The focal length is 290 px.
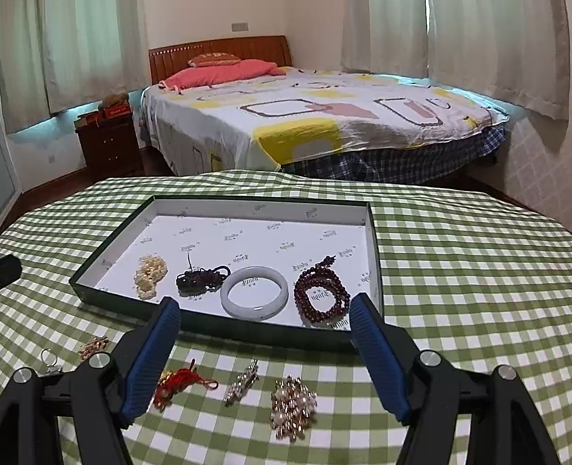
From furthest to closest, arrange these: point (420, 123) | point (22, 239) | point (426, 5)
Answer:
1. point (426, 5)
2. point (420, 123)
3. point (22, 239)

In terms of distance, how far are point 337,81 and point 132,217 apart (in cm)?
148.0

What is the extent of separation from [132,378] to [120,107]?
2.338m

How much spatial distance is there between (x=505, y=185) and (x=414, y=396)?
1.805 m

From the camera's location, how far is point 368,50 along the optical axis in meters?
1.734

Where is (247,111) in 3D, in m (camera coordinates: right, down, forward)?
(-0.105, -0.341, 0.767)

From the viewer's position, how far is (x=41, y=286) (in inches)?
11.93

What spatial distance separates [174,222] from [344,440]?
0.371 metres

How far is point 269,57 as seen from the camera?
99.75 inches

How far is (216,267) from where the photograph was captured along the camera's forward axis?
1.054ft

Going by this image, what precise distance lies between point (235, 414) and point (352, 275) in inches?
7.56

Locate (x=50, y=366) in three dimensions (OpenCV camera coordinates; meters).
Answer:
(-0.240, 0.142, 0.205)

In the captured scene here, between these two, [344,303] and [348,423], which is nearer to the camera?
[348,423]

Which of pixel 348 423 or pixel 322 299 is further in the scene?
pixel 322 299

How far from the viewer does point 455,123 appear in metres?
0.969

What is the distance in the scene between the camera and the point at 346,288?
30.2 centimetres

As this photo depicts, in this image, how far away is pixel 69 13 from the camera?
1.319 meters

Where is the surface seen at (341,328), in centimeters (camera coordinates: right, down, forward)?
(5.2, 8.8, 25.8)

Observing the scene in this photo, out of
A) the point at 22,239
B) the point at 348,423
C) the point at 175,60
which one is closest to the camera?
the point at 348,423

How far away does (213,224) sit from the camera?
0.416 metres

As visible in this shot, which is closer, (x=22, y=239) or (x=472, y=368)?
(x=472, y=368)

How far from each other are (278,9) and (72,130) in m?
2.316

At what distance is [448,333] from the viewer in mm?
241
